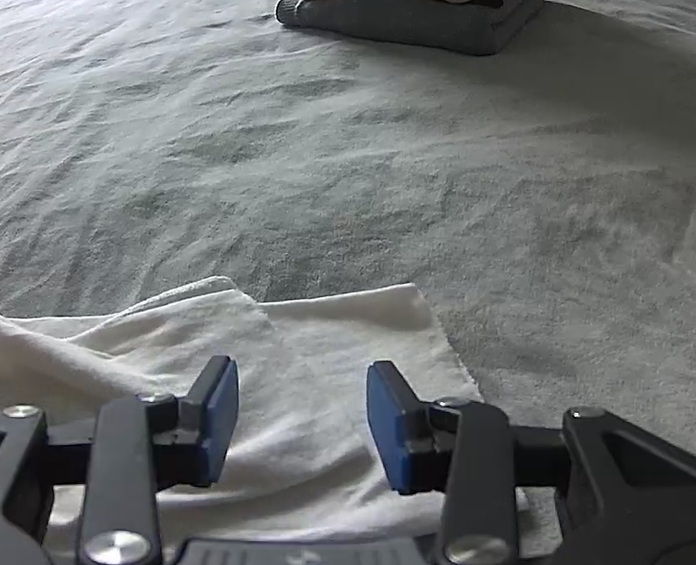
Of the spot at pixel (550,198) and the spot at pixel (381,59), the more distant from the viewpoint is the spot at pixel (381,59).
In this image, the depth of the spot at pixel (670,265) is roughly 0.230 meters.
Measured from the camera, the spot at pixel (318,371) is 0.208 meters away.
